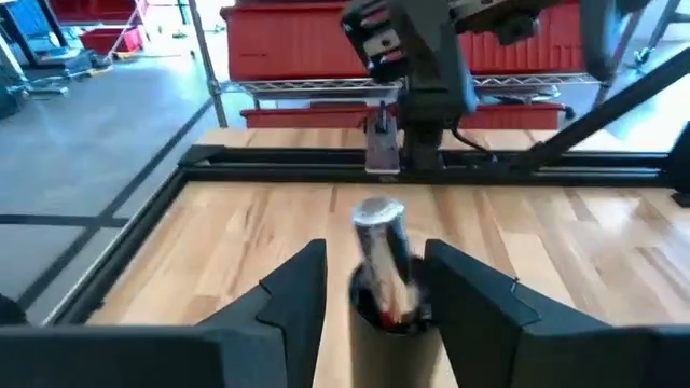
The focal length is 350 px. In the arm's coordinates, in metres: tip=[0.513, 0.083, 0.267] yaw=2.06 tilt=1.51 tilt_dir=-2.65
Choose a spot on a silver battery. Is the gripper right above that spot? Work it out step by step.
Silver battery: pixel (380, 243)
Going straight down, the gripper lands at: (380, 266)
Error right in the image ≈ -0.001 m
Error up in the image ≈ -0.005 m (measured in the arm's xy plane; from this camera angle, the point appears above the landing spot)
Image right, in the arm's axes = (cos(yaw), sin(yaw)) = (cos(2.06), sin(2.06)) = (-0.470, 0.883)
Image up, in the arm's axes = (-sin(yaw), cos(yaw)) = (-0.883, -0.470)
Move = error right × image right + error up × image up = -0.001 × (-0.470, 0.883) + (-0.005) × (-0.883, -0.470) = (0.005, 0.001) m
New position = tip + move = (0.513, 0.083) + (0.005, 0.001) = (0.518, 0.084) m
Distance to move = √(0.005² + 0.001²) = 0.005 m
Lined up (within 0.02 m)? 0.005 < 0.02, so yes
